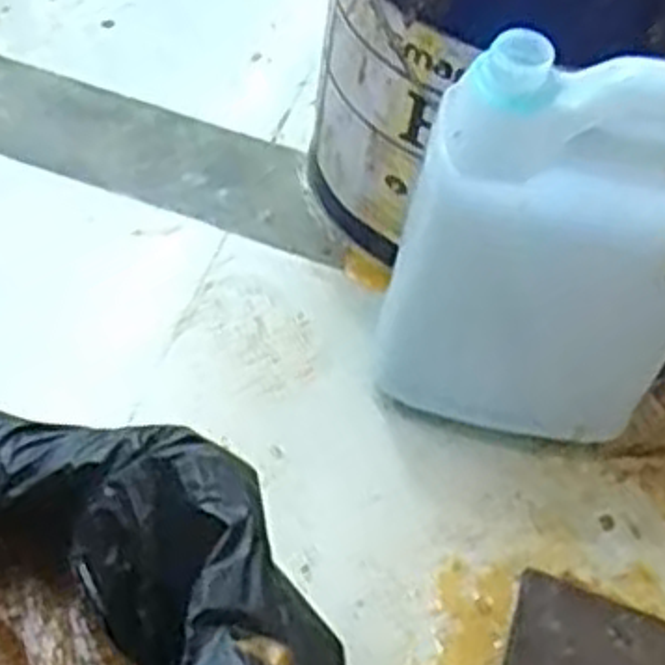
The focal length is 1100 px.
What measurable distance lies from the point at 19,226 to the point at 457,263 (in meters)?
0.412

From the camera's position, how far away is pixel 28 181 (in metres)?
0.961

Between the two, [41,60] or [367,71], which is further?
[41,60]

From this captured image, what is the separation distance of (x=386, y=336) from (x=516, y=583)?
196 mm

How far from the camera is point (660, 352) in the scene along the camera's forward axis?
2.493ft

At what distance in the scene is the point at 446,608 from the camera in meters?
0.774

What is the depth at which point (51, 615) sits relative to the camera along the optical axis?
0.638 meters

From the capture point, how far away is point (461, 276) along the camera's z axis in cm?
73.2

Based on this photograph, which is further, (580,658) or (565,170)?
(580,658)

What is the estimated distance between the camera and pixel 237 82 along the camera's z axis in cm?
111.4

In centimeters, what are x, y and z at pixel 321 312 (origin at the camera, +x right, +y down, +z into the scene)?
(-1.0, -1.8, 90.7)

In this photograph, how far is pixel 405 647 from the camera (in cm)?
75.5

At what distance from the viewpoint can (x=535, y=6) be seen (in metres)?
0.675

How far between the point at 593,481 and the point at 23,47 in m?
0.700

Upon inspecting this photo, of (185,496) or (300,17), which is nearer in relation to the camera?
(185,496)

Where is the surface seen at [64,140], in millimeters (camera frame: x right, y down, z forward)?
(-247, -177, 988)

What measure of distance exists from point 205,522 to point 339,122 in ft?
1.437

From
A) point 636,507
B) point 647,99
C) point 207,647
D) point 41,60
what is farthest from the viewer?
point 41,60

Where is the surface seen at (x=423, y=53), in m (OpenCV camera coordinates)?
(0.062, -0.191, 0.744)

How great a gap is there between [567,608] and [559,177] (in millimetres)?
303

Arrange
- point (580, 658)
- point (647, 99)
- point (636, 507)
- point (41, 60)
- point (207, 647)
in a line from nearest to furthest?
point (207, 647)
point (647, 99)
point (580, 658)
point (636, 507)
point (41, 60)

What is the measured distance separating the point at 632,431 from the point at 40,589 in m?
0.473

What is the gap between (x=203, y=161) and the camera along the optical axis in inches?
38.93
